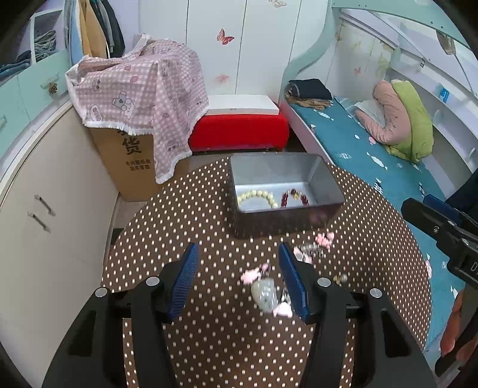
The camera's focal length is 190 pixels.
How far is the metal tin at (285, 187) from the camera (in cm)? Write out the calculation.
True size ≈ 11.5 cm
Edge pixels: (283, 152), (289, 232)
Size in pixels = sqrt((289 - 283)^2 + (232 - 152)^2) = 80 px
Depth = focal length * true size / size in pixels = 190 * 11.5 / 80 = 27.3 cm
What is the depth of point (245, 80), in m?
1.278
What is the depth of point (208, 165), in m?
0.331
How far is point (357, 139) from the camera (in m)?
1.033
